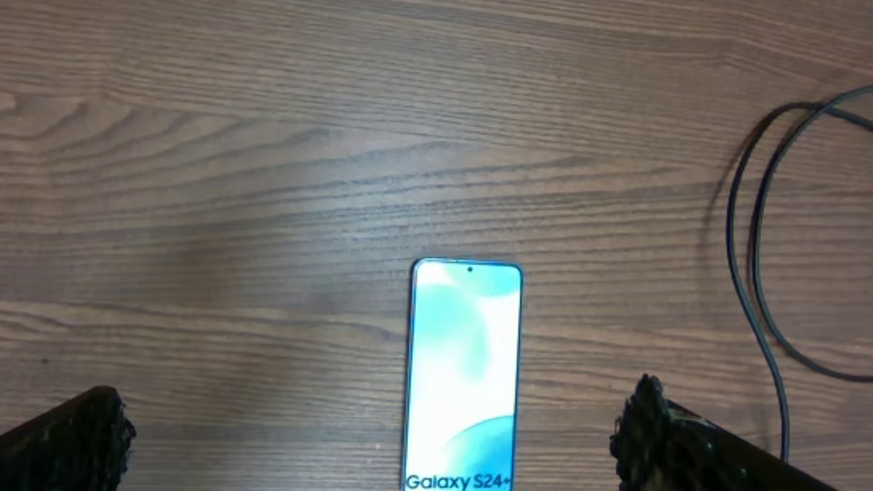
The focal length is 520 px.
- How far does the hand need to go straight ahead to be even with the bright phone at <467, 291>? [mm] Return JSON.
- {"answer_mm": 222}
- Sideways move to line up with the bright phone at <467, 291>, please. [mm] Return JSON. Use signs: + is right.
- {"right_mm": 57}
